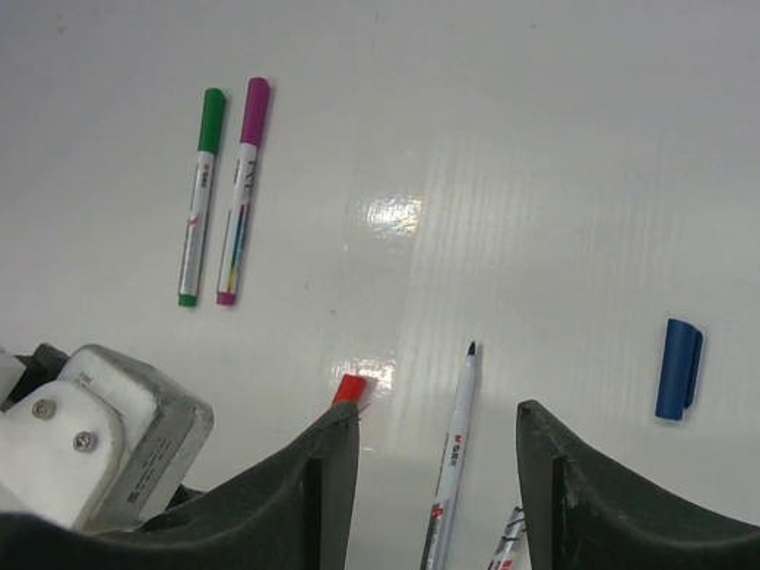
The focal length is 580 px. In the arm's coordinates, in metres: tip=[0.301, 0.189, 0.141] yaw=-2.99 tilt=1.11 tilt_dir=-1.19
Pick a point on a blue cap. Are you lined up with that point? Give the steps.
Blue cap: at (683, 338)
Going straight down, the gripper lands at: (557, 427)
Gap right in the picture ~ 0.057 m
Gap up in the picture ~ 0.035 m
Picture right, in the arm's axes = (cos(yaw), sin(yaw)) = (cos(-2.99), sin(-2.99)) = (-0.989, -0.151)
Picture up, in the arm's axes = (-sin(yaw), cos(yaw)) = (0.151, -0.989)
Move = gap right * picture right + gap up * picture up = 0.057 * (-0.989, -0.151) + 0.035 * (0.151, -0.989) = (-0.051, -0.043) m
Target = tip + move = (0.301, 0.189) + (-0.051, -0.043) = (0.250, 0.146) m
Distance to move = sqrt((-0.051)**2 + (-0.043)**2) = 0.067 m
Lined up (within 0.02 m)? 0.067 >= 0.02, so no
